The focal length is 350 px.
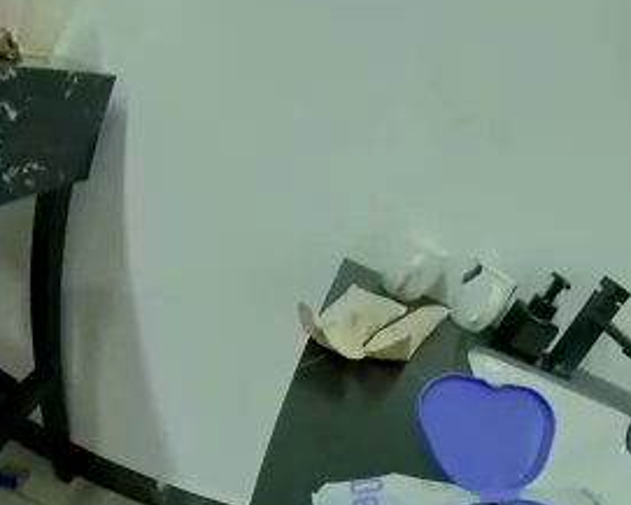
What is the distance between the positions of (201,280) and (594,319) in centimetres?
61.6

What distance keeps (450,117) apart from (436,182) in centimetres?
9.0

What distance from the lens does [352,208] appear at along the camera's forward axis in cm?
50.8

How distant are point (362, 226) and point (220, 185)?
0.673 ft

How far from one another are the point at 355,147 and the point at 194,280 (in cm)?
30.6

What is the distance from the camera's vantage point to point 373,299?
1.133 ft

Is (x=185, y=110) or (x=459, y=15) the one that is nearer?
(x=459, y=15)

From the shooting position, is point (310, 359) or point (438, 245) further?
point (438, 245)

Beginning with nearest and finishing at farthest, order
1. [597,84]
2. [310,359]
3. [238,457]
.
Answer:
[310,359] < [597,84] < [238,457]

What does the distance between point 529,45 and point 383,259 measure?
1.206 feet

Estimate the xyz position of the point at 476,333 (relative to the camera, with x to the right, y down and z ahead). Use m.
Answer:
(0.223, 0.113, 0.458)

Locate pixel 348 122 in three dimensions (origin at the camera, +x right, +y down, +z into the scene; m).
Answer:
(0.035, -0.171, 0.481)

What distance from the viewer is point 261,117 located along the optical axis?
0.501m

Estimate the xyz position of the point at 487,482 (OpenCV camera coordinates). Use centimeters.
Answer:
(8.8, 13.2, 15.5)

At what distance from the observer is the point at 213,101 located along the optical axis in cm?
50.5

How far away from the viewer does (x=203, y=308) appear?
23.20 inches

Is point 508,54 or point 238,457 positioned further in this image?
point 238,457

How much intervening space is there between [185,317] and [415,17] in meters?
0.540

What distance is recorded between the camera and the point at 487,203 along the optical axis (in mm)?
468

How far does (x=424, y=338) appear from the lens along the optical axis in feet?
1.243

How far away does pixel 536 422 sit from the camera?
183 millimetres

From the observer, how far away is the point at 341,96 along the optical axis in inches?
18.72

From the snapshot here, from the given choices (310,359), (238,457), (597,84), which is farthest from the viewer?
(238,457)
